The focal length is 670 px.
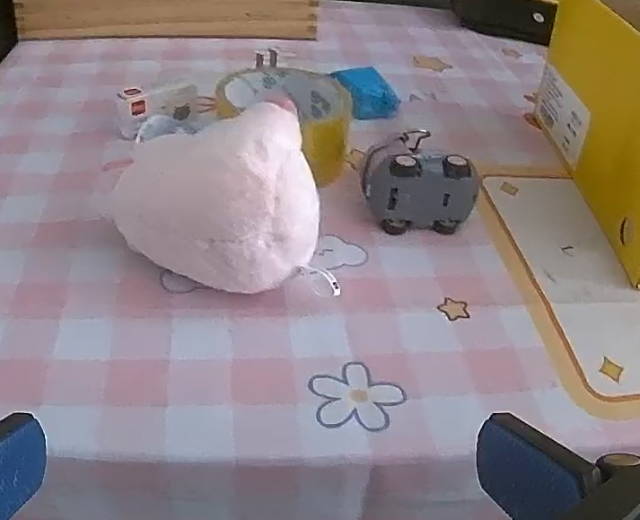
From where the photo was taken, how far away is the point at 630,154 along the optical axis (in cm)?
36.4

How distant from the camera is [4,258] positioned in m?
0.325

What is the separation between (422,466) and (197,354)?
0.107 metres

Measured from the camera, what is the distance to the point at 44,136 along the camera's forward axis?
427 millimetres

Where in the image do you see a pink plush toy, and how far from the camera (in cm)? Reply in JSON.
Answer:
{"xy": [224, 215], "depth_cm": 28.1}

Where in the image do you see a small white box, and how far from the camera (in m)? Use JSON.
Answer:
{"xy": [153, 103], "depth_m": 0.428}

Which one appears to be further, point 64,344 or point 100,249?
point 100,249

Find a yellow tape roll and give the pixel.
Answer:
[292, 106]

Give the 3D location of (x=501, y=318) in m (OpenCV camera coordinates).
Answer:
(0.090, 0.029, 0.325)

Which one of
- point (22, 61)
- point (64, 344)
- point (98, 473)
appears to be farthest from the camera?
point (22, 61)

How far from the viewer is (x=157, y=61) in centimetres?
54.0

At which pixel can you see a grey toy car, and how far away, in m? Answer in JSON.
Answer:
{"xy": [421, 193], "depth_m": 0.360}

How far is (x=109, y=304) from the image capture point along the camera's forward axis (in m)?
0.308

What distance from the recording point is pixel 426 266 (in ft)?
1.155

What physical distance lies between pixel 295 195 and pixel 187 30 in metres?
0.365

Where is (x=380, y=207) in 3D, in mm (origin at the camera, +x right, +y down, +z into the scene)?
(33, -28, 365)

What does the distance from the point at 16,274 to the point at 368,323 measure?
17.8 centimetres

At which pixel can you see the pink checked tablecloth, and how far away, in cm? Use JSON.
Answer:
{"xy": [139, 371], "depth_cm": 27.7}

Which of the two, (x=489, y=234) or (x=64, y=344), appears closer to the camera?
(x=64, y=344)

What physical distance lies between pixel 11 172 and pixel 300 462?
0.886 ft

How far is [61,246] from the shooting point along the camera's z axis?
0.337m

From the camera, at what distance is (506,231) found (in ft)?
1.264

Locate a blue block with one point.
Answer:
(367, 89)
